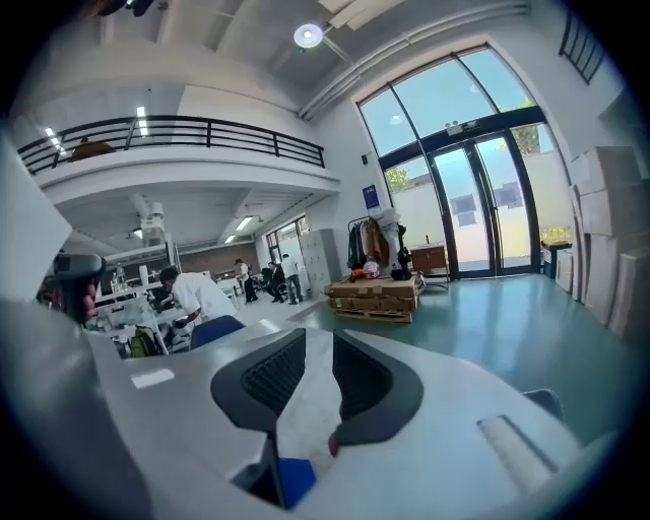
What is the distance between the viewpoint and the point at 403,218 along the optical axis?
112.87 inches

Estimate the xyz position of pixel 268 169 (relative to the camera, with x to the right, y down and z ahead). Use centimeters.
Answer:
(-86.4, -140.5, 226.6)

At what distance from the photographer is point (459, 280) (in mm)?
2268

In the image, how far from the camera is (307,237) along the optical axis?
3943 mm

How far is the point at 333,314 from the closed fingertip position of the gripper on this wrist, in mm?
2536

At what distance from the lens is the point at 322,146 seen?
3.532 metres

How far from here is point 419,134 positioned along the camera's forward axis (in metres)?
2.199

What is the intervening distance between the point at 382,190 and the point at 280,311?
361.3cm

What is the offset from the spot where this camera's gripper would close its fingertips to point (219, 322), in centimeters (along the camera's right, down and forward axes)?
(-65.2, 38.9, 74.0)

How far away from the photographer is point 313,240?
3.808 metres

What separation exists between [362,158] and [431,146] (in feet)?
4.550

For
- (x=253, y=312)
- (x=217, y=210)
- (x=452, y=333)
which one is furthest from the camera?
(x=253, y=312)

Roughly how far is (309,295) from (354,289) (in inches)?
104.71

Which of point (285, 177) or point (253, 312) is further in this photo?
point (253, 312)

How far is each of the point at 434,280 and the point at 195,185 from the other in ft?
14.009

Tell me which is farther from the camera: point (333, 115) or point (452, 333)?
point (333, 115)

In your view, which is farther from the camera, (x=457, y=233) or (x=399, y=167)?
(x=399, y=167)

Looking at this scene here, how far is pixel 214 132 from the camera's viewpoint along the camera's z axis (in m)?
1.831

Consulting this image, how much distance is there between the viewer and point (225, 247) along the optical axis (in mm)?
5622

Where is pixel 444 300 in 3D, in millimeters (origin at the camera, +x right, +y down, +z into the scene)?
(1804, 670, 1856)

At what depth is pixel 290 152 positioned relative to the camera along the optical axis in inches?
114.03

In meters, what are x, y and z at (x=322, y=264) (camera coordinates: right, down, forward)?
(0.026, 0.245, 3.749)

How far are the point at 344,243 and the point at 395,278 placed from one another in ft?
6.155

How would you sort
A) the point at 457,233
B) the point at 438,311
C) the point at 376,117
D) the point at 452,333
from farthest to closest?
the point at 376,117 → the point at 457,233 → the point at 438,311 → the point at 452,333

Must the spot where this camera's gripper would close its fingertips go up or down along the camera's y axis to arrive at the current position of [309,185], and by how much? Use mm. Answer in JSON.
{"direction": "up", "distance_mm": 1404}

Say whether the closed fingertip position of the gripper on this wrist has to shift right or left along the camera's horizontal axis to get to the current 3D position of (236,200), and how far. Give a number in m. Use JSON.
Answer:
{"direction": "left", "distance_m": 1.896}

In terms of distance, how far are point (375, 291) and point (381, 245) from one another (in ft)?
3.858
